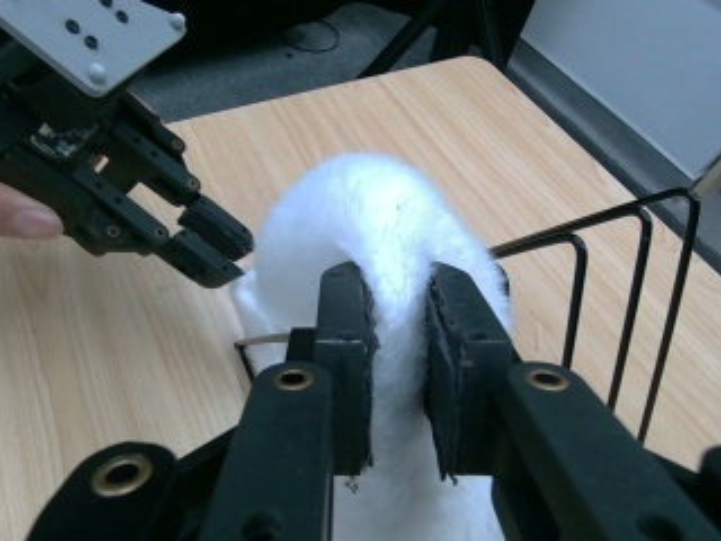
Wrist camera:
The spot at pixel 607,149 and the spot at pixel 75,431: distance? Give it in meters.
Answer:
It comes to 1.520m.
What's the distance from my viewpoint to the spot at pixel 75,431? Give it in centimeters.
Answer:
Roughly 27.2cm from the viewpoint.
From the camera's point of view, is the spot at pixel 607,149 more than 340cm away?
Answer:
no
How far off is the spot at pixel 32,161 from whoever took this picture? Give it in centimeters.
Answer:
Close to 19.1cm.
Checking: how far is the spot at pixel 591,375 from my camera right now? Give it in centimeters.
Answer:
Estimated at 33.3cm.
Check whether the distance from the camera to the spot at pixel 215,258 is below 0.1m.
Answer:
no
